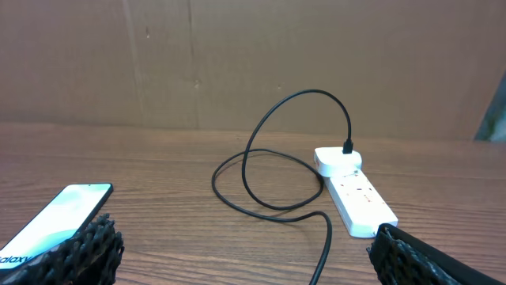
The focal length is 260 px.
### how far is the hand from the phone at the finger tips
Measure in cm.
about 36.9 cm

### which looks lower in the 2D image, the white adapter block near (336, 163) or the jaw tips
the jaw tips

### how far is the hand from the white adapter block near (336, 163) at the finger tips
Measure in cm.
about 32.9 cm

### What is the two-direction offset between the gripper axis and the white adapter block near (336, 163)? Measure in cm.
right: 13.0 cm / down: 12.4 cm

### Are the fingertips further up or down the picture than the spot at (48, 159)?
down

